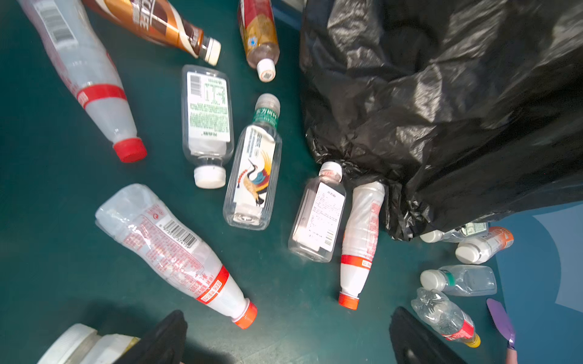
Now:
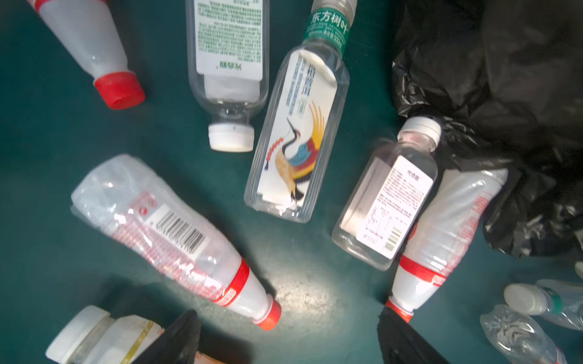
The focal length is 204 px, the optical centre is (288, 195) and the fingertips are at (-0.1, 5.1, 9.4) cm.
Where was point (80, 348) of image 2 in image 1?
[71, 359]
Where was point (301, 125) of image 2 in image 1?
[257, 162]
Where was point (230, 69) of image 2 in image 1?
[210, 136]
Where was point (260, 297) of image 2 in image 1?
[238, 295]
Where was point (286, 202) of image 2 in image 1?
[253, 207]
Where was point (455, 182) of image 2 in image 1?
[358, 197]
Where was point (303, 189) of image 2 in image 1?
[263, 197]
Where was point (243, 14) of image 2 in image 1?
[217, 109]
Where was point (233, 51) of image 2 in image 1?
[211, 126]
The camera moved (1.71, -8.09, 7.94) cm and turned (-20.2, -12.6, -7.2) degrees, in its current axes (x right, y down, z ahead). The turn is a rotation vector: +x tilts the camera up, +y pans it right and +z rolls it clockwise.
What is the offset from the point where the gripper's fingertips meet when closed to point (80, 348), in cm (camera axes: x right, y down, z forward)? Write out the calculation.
In image 1: (71, 359)
Lens distortion: small
With the camera's turn undone = (71, 359) rotated by (20.2, 12.6, 7.2) degrees = (163, 231)
Shift in y = 231 - 348 = -117 px
Pixels from centre = 231 - 195 = 36 px
Depth = (focal length * move down - pixels from centre * move ahead) / shift = (204 * (-8.09) - 36 * 7.94) / (-117) = (-1650.36 - 285.84) / (-117) = -1936.2 / (-117) = 16.5 cm
Right of the camera ≈ -17.0 cm
Down from the camera ≈ 11.6 cm
From the fingertips = (right, down, depth) - fingertips = (-17.0, 11.6, 16.5) - (-0.1, 5.1, 9.4) = (-16.9, 6.5, 7.1) cm
Between the fingers? no
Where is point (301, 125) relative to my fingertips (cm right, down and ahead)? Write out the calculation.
In image 1: (257, 162)
Lens distortion: small
With the camera's turn undone = (257, 162) rotated by (20.2, 12.6, 7.2) degrees = (311, 79)
Shift in y = 79 - 125 = -46 px
Pixels from centre = 79 - 195 = -116 px
Depth = (focal length * move down - pixels from centre * move ahead) / shift = (204 * (-8.09) - (-116) * 7.94) / (-46) = (-1650.36 - (-921.04)) / (-46) = -729.32 / (-46) = 15.9 cm
Right of the camera ≈ 1.0 cm
Down from the camera ≈ -5.1 cm
From the fingertips = (right, down, depth) - fingertips = (1.0, -5.1, 15.9) - (-0.1, 5.1, 9.4) = (1.1, -10.2, 6.5) cm
Between the fingers? no
